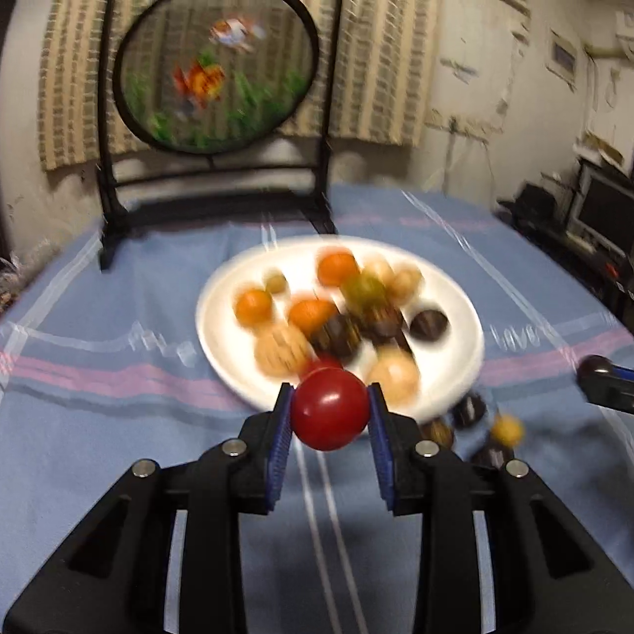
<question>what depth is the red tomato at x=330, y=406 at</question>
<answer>10.4cm</answer>
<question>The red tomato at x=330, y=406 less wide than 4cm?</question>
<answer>yes</answer>
